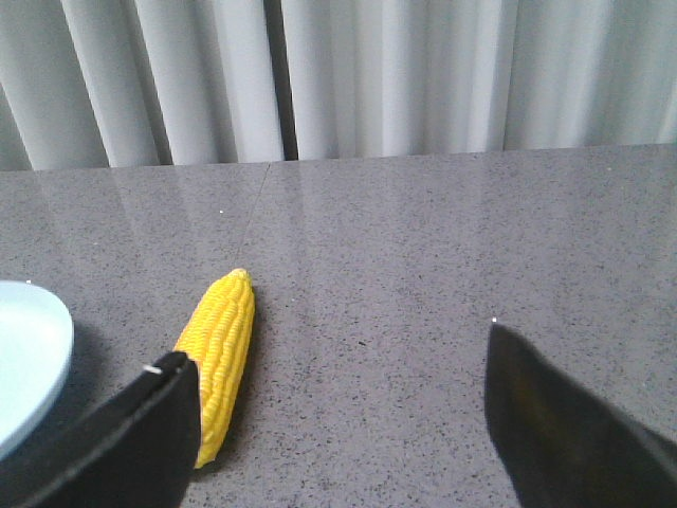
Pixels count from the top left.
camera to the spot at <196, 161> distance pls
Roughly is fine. The camera is 72 cm from the spot at <196, 161>.
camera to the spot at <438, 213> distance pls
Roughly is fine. The camera is 56 cm from the spot at <438, 213>.
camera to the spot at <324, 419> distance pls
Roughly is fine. The camera is 34 cm from the spot at <324, 419>.
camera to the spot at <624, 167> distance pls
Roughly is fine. The camera is 63 cm from the spot at <624, 167>.
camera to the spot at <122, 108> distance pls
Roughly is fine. The camera is 69 cm from the spot at <122, 108>.
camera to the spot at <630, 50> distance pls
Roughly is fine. The camera is 65 cm from the spot at <630, 50>.
